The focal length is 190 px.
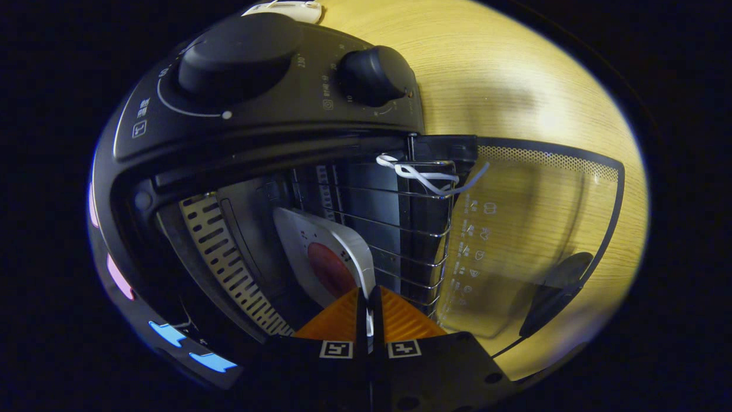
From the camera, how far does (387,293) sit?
0.126m

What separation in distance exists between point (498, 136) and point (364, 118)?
104mm

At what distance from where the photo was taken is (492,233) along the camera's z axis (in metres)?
0.138

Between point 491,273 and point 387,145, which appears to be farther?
point 491,273

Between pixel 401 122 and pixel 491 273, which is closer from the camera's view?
pixel 401 122

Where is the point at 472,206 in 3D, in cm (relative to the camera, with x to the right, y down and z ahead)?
(8.7, 0.0, 14.2)

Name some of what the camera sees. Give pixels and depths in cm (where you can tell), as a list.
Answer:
- black toaster oven [265, 171]: 6.5 cm
- open glass door [519, 230]
- pale wood-grain bench [519, 82]

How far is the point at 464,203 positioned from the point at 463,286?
0.104 meters

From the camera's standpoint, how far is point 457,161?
0.112 m

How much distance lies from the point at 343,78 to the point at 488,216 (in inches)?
5.94

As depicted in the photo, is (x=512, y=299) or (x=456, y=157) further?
(x=512, y=299)

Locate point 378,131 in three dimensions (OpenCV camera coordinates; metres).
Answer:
(0.007, -0.048, 0.100)

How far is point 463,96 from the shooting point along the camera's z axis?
0.375 ft

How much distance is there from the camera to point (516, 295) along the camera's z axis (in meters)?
0.137

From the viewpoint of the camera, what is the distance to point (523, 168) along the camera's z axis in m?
0.108

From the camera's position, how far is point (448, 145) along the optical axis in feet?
0.369

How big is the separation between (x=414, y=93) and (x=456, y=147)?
0.059 meters

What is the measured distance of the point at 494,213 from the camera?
0.132m
